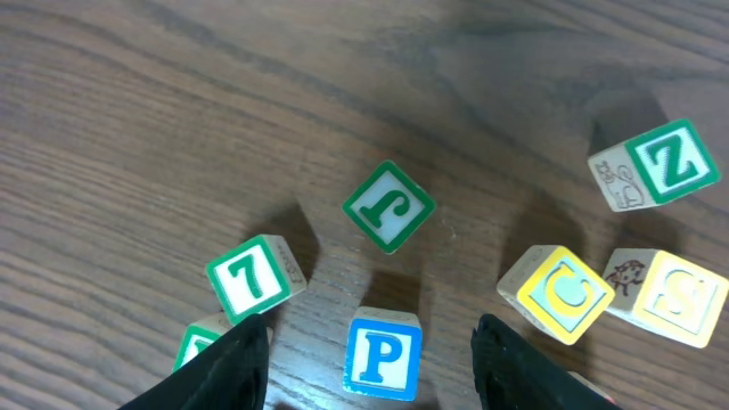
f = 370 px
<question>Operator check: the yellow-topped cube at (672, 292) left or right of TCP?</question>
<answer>right</answer>
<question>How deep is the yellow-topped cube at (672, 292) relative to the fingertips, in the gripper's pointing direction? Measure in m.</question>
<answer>0.045 m</answer>
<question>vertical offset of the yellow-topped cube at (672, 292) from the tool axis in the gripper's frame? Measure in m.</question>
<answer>0.023 m down</answer>
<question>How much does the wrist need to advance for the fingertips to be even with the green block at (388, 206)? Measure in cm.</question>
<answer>7.0 cm</answer>
